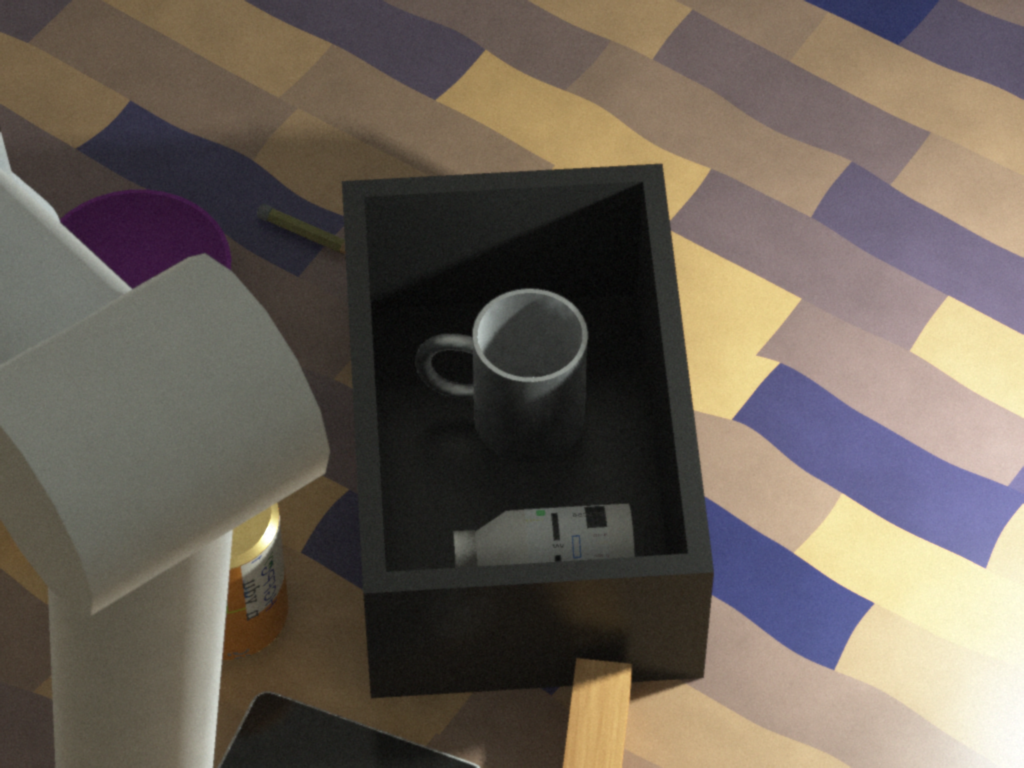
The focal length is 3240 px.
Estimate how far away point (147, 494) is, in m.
1.189
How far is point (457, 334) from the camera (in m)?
1.989
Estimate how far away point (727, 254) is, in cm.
212.4
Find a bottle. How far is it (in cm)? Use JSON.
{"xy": [548, 536], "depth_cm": 193.5}
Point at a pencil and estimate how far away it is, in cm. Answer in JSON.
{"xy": [301, 228], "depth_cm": 212.5}
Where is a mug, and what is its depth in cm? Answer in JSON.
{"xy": [525, 350], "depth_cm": 204.2}
